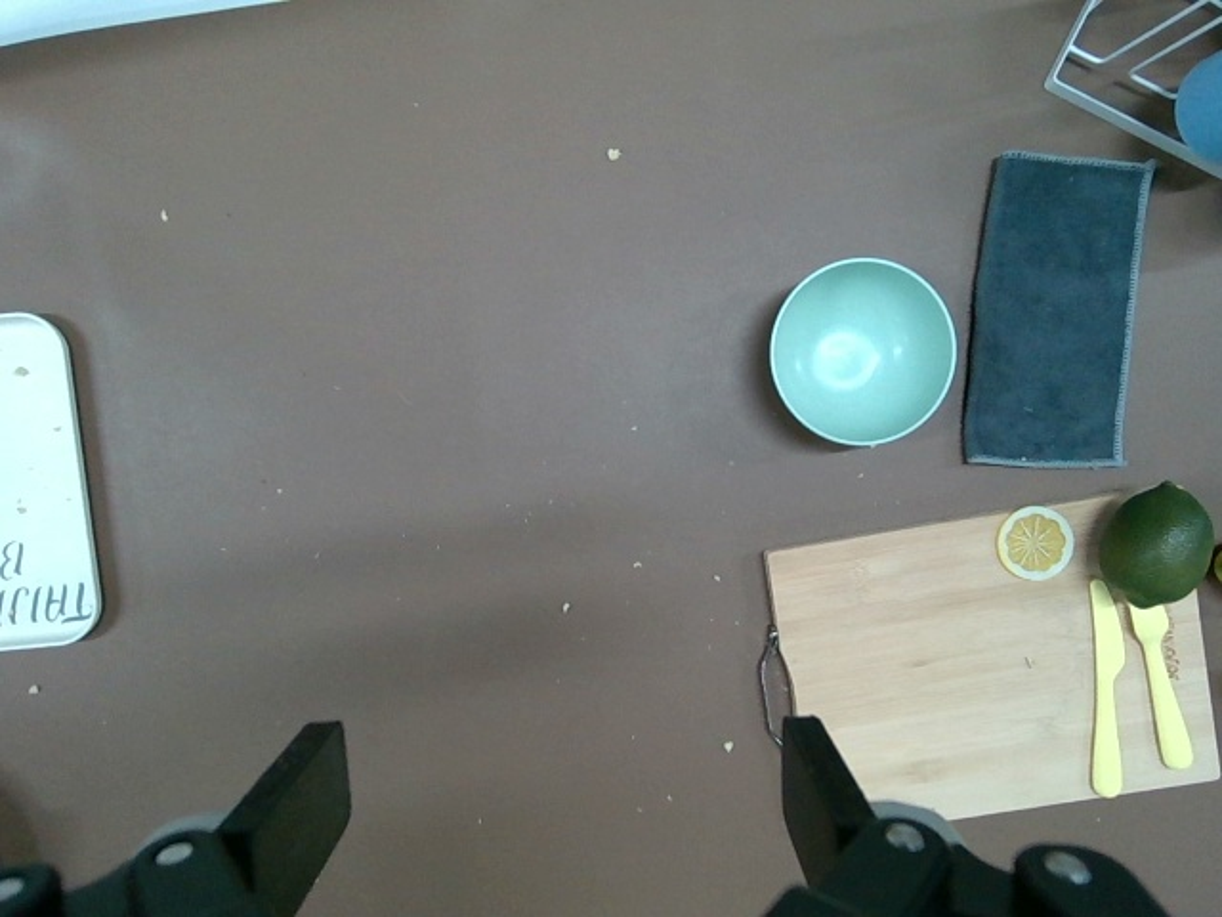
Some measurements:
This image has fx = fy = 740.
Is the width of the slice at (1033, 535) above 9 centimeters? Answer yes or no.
No

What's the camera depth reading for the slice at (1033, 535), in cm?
56.8 centimeters

